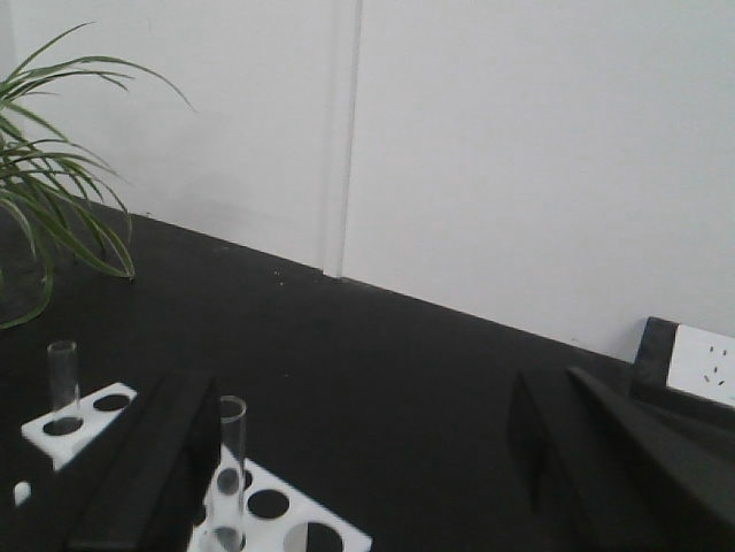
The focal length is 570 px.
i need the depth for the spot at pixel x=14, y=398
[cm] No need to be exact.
53
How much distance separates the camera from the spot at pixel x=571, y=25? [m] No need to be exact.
0.64
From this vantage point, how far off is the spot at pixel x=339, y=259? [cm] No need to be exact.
87
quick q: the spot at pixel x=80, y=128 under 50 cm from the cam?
No.
